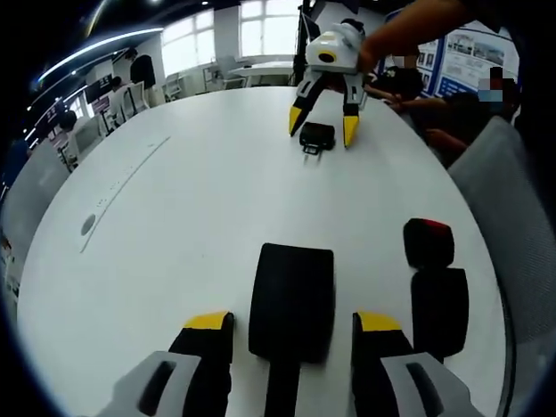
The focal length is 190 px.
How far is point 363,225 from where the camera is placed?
0.17 metres

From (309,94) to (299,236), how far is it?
0.767 ft

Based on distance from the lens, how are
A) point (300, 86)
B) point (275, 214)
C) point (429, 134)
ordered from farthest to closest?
point (429, 134)
point (300, 86)
point (275, 214)

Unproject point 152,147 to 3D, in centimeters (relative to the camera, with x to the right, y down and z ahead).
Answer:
(-27.4, -13.8, 33.1)

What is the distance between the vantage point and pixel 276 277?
0.11m

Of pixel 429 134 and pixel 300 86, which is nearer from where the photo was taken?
pixel 300 86

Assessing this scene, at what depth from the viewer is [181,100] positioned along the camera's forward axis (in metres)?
0.67

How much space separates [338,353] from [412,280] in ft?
0.29

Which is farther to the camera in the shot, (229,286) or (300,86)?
(300,86)

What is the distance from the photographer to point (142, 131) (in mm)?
441

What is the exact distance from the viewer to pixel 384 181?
8.58 inches

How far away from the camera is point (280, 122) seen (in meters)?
0.35

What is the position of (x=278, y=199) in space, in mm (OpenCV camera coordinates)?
(0, -10, 200)

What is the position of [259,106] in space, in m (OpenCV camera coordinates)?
(-0.050, -0.264, 0.435)

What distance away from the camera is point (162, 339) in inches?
4.04

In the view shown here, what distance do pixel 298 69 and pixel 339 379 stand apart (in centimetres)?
102.0

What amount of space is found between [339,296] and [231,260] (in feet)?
0.31

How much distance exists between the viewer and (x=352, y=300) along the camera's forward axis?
0.406ft

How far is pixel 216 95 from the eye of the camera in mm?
594

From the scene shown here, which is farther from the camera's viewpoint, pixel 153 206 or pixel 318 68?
pixel 318 68

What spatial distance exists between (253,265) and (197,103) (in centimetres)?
63.2

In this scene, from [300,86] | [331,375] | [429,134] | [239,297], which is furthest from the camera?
[429,134]

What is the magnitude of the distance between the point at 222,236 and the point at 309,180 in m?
0.12
